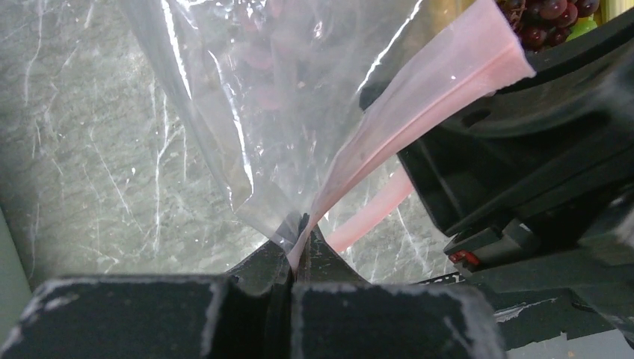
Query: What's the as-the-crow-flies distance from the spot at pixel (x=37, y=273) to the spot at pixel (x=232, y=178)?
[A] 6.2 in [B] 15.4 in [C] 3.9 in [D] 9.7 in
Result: D
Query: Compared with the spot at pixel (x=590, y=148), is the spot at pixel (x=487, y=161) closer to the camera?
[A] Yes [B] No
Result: B
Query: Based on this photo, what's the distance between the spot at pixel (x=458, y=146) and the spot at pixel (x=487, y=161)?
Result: 0.5 in
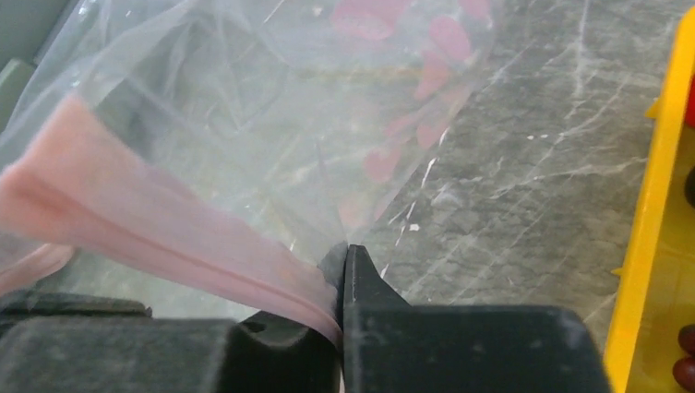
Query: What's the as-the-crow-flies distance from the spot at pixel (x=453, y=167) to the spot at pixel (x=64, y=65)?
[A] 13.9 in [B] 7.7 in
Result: A
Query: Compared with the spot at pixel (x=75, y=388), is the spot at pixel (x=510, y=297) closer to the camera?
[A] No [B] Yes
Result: A
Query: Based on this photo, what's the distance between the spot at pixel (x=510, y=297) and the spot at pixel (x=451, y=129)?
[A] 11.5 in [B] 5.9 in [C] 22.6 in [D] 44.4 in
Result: B
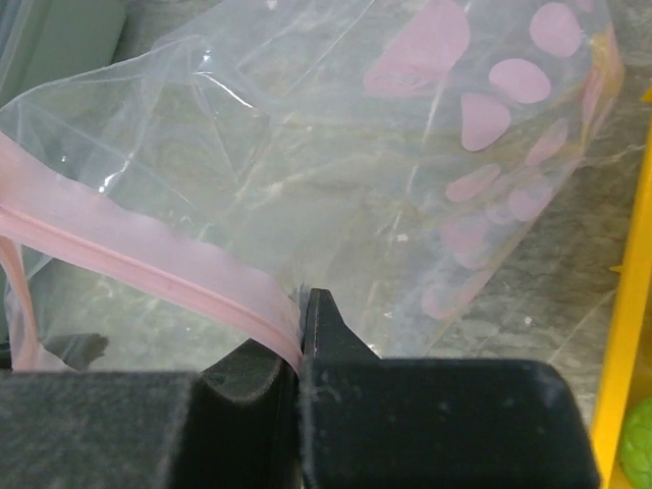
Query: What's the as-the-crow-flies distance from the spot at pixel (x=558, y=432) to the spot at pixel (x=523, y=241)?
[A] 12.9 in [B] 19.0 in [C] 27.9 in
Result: A
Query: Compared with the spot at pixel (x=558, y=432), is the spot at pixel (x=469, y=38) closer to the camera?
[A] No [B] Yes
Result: A
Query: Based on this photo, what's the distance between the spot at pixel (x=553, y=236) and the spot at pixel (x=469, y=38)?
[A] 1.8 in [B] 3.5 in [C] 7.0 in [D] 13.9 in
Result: C
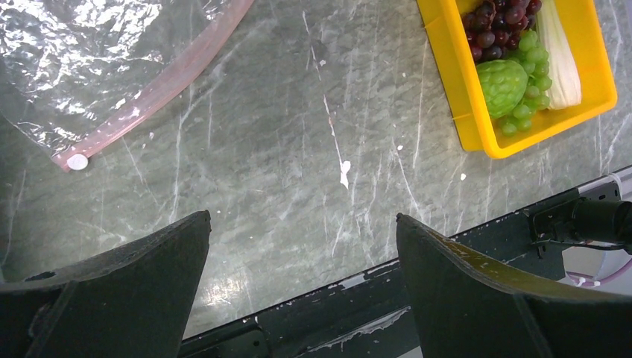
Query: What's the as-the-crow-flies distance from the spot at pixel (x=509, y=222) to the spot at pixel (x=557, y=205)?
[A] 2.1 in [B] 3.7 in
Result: B
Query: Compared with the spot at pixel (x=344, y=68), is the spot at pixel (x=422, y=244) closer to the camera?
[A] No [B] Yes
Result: B
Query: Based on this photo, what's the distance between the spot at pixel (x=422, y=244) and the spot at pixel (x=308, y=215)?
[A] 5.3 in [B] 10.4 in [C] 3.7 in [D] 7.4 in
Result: B
